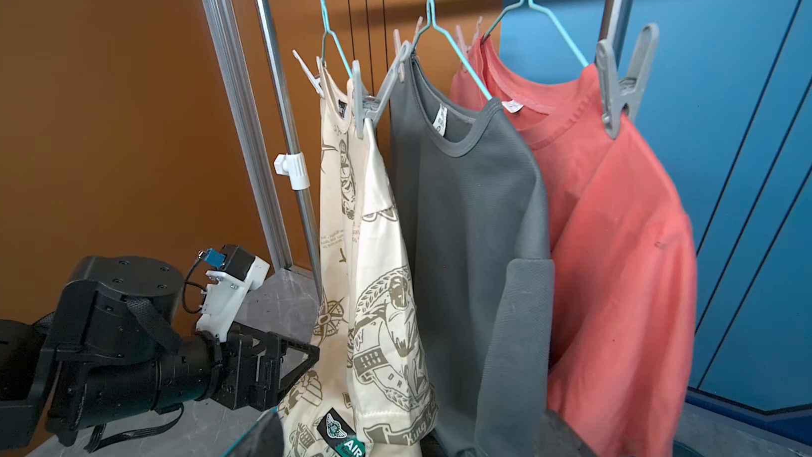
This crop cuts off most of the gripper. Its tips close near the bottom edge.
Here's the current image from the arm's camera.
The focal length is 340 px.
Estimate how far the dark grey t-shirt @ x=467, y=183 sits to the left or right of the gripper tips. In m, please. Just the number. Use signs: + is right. 0.044
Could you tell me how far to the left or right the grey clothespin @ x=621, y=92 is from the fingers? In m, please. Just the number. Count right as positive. 0.121
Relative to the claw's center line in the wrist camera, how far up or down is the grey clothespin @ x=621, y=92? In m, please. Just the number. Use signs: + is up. 0.071
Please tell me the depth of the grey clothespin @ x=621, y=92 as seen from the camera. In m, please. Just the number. 0.195
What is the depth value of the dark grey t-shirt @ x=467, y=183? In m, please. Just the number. 0.267
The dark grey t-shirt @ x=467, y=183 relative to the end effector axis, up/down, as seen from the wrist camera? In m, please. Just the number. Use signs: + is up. 0.005
